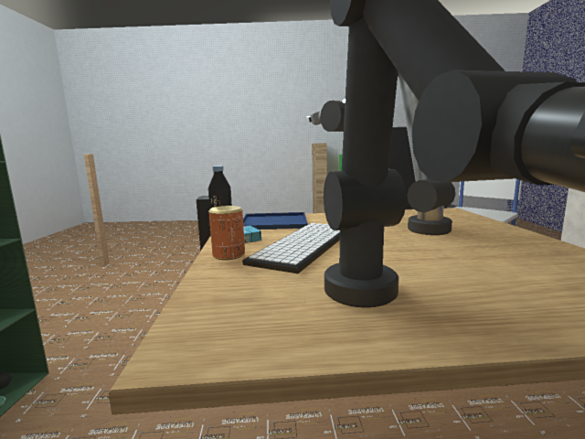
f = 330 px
[request] Need depth of the tray located at x=275, y=219 from the camera.
[reply] ~44.0 inches
[request] Please tell me whether the can located at x=227, y=232 or the spot at pixel x=394, y=13 is farther from the camera.
[reply] the can located at x=227, y=232
[request] Range to the keyboard located at x=295, y=250?
[reply] ~29.1 inches
[request] Guess how far the spot at pixel x=273, y=217 is from the lens.
[reply] ~45.7 inches
[request] Is the spot at pixel x=178, y=382 more than 30 inches from where the picture was taken? Yes or no?
[reply] no
